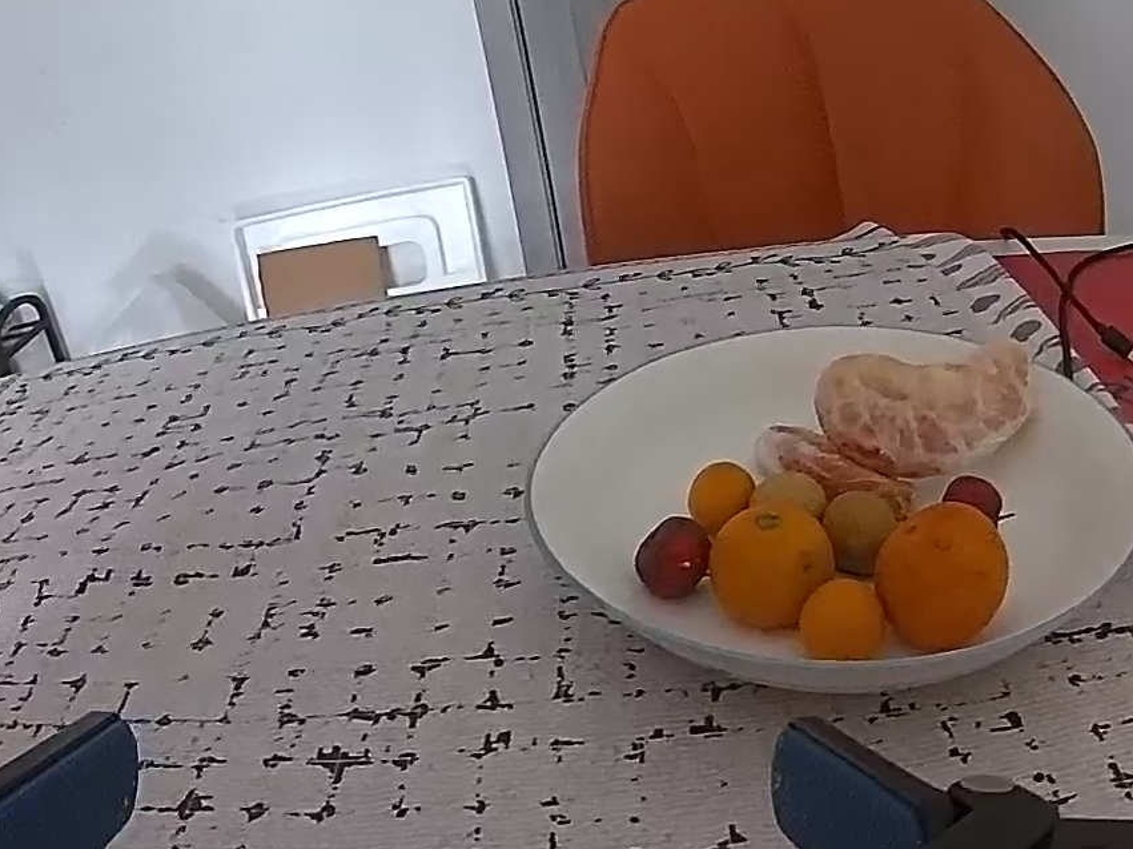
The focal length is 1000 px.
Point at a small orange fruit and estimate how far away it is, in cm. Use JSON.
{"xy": [771, 558], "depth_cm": 27.3}
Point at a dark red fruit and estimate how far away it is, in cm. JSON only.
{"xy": [675, 551], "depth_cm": 29.8}
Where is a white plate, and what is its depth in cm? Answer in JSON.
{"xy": [623, 455], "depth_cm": 35.5}
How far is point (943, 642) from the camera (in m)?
0.249
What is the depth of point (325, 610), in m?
0.352
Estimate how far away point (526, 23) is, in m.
1.589
